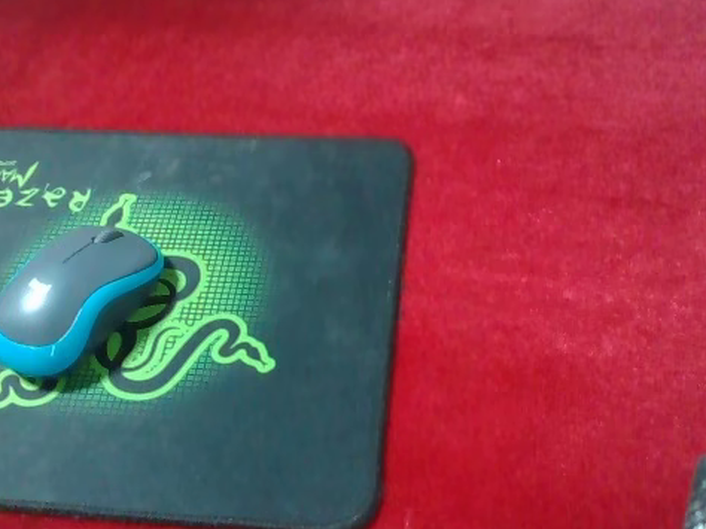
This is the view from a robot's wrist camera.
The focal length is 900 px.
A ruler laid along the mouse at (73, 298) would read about 0.086 metres.
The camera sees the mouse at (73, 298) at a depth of 0.408 metres.
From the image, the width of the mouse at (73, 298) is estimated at 0.049 metres.
